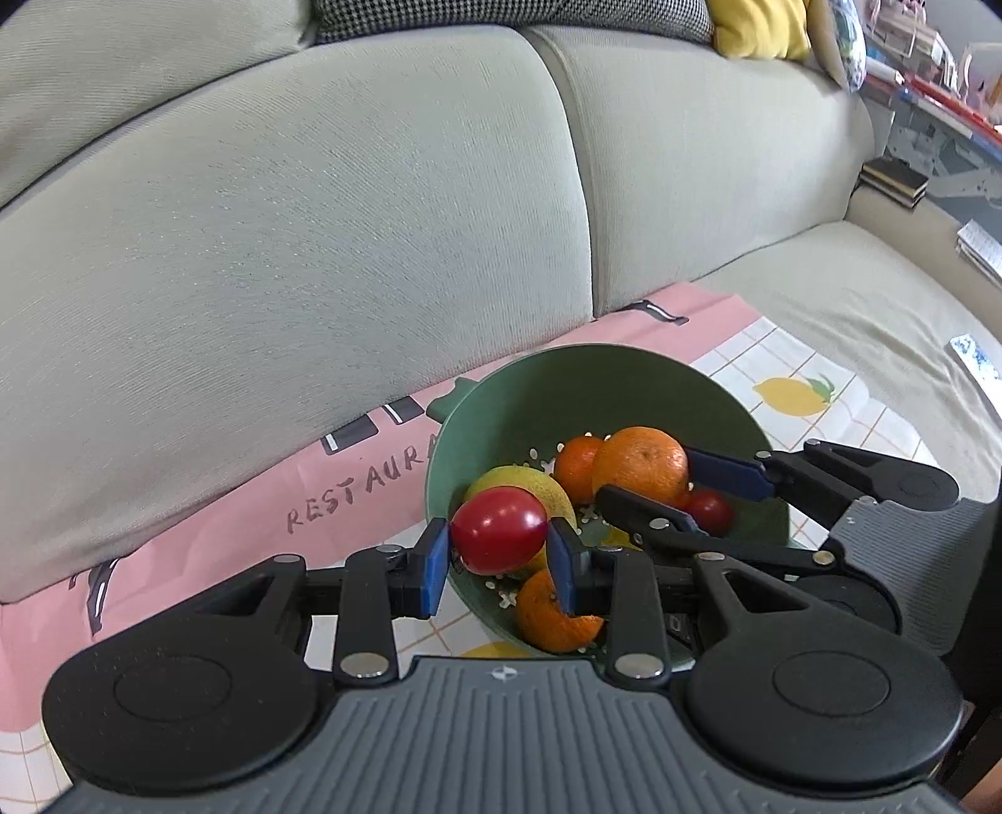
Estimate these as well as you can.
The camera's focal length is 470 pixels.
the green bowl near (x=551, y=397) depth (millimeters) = 304
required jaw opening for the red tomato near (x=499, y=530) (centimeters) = 3.1
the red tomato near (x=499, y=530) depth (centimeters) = 13.9
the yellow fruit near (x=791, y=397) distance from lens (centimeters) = 35.9
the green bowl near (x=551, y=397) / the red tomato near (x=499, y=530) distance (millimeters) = 175
